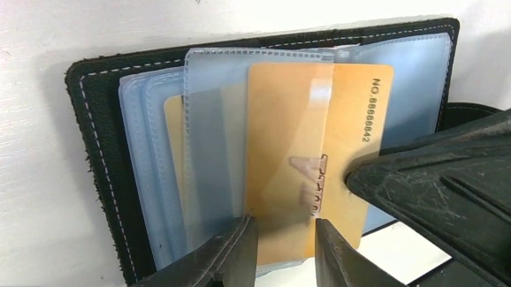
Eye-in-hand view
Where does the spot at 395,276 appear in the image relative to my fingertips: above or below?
Below.

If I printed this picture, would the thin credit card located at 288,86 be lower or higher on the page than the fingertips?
Higher.

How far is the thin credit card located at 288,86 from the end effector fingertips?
2.1 in.

